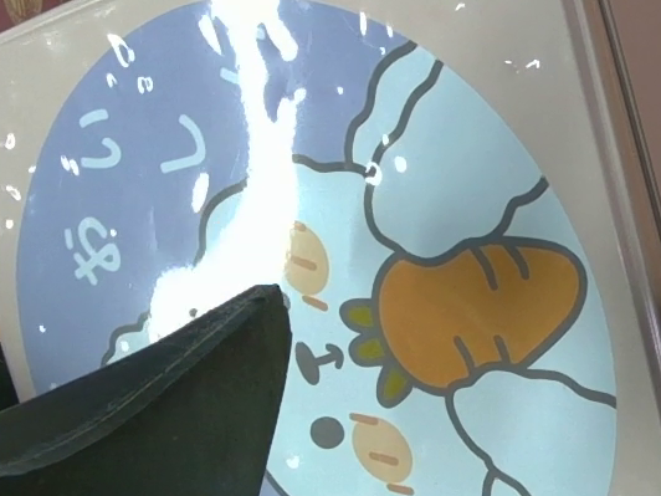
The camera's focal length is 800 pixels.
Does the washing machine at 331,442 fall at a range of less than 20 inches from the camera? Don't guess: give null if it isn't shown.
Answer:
null
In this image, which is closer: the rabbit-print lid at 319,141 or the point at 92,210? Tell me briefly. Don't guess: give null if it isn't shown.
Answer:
Going with the rabbit-print lid at 319,141.
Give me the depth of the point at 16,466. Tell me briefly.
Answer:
About 3.0 inches.
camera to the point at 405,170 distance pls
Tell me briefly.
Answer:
Approximately 6.3 inches.
